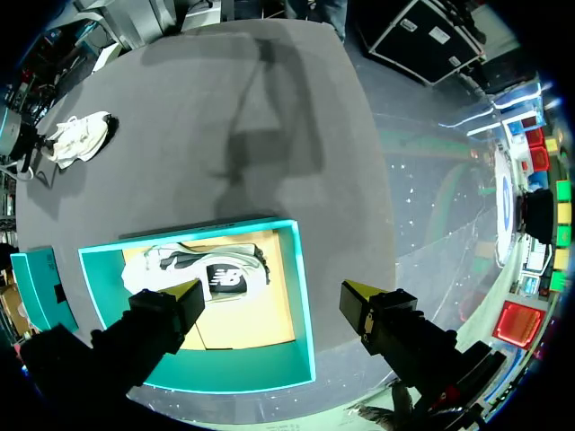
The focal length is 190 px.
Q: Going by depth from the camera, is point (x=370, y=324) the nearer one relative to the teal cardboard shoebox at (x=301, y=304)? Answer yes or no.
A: Yes.
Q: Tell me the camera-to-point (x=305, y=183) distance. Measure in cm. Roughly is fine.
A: 38 centimetres.
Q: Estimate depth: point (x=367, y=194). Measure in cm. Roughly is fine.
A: 40 centimetres.
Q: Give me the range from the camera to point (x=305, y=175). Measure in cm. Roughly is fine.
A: 38 centimetres.
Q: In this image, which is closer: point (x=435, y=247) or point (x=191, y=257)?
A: Point (x=191, y=257).
